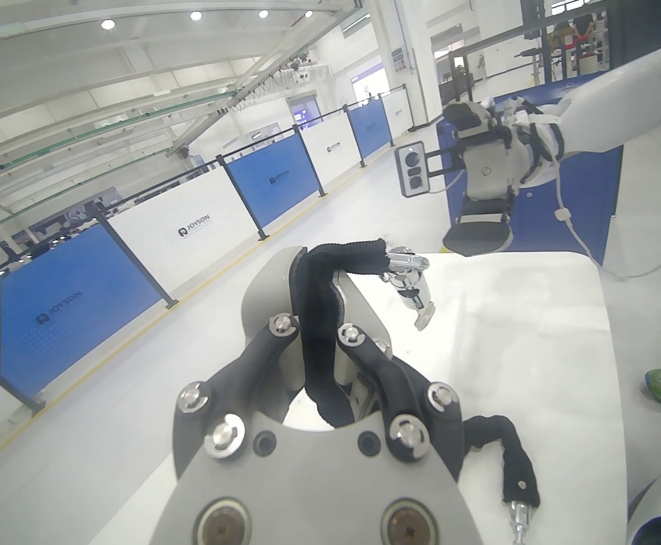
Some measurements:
1. Guess how far the surface at <60, 354> is from the lens.
[A] 7.1 ft [B] 14.2 ft [C] 28.7 ft [D] 57.7 ft
[A] 7.1 ft
2. Guess how far the surface at <210, 32> is from the lens.
[A] 9.2 ft [B] 21.3 ft [C] 32.3 ft [D] 14.0 ft
[D] 14.0 ft
3. Guess how far the surface at <346, 99> is from the lens.
[A] 3.9 ft [B] 6.6 ft [C] 18.9 ft [D] 11.1 ft
[C] 18.9 ft
4. Guess how far the surface at <316, 64> is from the lens.
[A] 30.3 ft [B] 18.3 ft
[B] 18.3 ft
5. Guess how far the surface at <385, 132> is from the lens.
[A] 15.6 ft [B] 24.0 ft [C] 10.1 ft
[A] 15.6 ft
6. Guess how far the surface at <285, 259> is from the lens. Use feet.
0.4 ft
